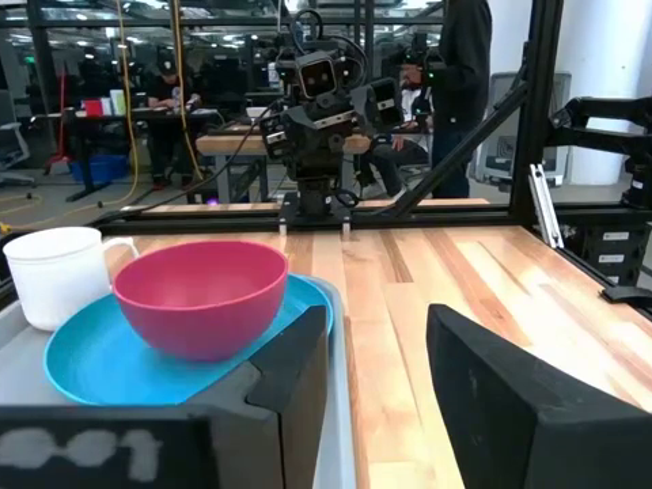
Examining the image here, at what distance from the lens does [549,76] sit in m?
0.715

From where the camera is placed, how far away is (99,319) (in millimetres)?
448

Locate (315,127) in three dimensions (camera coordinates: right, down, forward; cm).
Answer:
(-1.2, -14.6, 54.8)

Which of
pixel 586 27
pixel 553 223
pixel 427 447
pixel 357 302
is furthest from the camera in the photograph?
pixel 586 27

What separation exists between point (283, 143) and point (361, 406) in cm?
36.0

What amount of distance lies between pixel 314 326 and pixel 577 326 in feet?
1.466

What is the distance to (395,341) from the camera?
42.6 centimetres

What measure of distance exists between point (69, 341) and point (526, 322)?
17.56 inches

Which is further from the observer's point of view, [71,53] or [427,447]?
[71,53]

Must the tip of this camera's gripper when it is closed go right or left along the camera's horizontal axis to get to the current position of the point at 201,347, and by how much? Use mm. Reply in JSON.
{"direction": "left", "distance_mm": 114}

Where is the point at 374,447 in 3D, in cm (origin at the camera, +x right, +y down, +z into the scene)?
(3.4, 14.1, 30.2)

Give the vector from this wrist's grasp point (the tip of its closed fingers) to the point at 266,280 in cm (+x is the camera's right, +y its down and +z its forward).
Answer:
(-7.2, 1.6, 33.1)

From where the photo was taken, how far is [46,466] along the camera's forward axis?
36 mm

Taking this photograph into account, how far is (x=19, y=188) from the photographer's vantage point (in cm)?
452.5

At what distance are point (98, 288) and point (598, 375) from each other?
495mm

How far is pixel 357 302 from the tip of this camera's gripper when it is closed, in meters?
0.399

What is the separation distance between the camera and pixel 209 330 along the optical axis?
346 mm

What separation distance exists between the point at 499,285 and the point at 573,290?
8.9 cm

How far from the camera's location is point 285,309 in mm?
476

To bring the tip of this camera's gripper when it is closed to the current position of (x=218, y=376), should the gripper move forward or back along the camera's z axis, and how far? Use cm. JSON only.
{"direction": "forward", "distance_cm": 26.4}

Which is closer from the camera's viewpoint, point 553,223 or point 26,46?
point 553,223

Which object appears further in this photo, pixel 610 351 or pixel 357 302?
pixel 357 302

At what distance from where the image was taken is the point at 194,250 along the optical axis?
1.538 feet

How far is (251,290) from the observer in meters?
0.454

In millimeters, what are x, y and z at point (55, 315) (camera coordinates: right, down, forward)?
(-274, 72, 451)

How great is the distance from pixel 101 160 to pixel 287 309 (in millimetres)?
4613

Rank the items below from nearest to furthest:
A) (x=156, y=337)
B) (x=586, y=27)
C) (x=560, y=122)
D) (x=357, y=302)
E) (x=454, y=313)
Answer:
(x=454, y=313)
(x=156, y=337)
(x=357, y=302)
(x=560, y=122)
(x=586, y=27)
